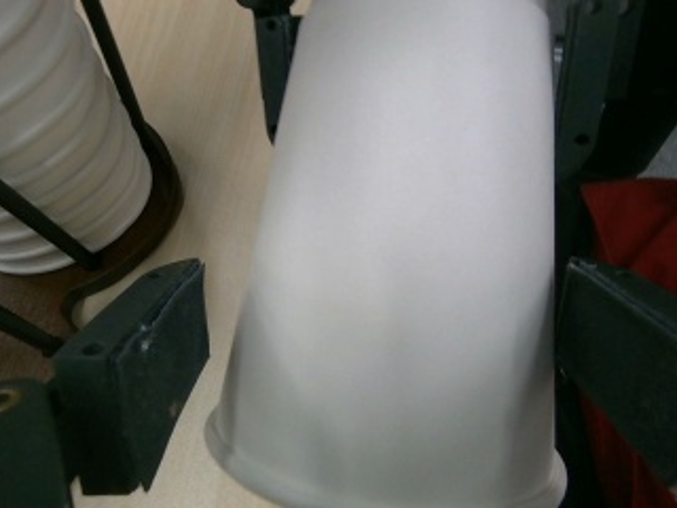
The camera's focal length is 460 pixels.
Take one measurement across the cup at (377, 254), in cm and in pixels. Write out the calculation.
Actual size: about 5.4 cm
Opposite edges: (254, 254), (553, 254)
Apparent size = 553 - 254 = 299 px
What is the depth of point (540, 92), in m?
0.093
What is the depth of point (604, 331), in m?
0.076
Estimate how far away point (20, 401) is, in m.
0.061
